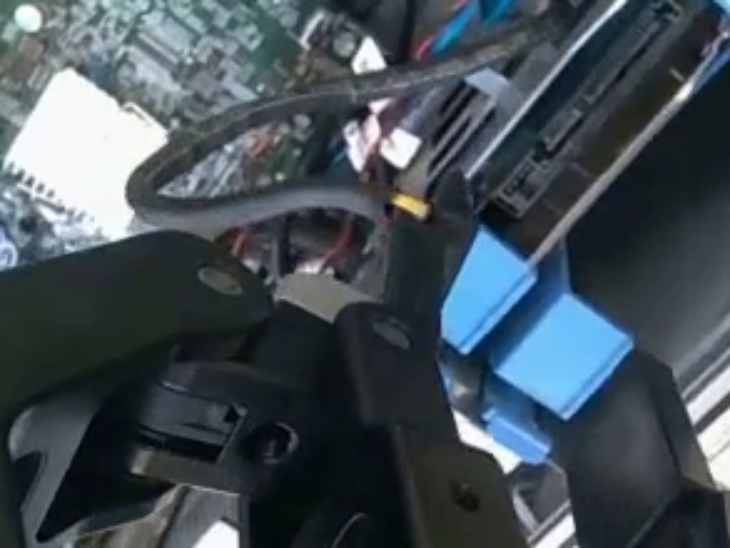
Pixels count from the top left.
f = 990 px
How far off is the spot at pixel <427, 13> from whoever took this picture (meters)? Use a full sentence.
The distance from the camera to the spot at pixel <427, 13> is 0.335m.
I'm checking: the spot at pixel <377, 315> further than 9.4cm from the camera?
Yes.
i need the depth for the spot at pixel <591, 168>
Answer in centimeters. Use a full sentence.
The spot at pixel <591, 168> is at a depth of 21.0cm.
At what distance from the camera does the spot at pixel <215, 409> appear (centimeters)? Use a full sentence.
From where the picture was taken, the spot at pixel <215, 409> is about 11.0cm away.
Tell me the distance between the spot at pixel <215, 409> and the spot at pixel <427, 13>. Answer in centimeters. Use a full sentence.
The estimated distance from the spot at pixel <427, 13> to the spot at pixel <215, 409> is 24.9cm.
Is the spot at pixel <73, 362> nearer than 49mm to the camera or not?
No.
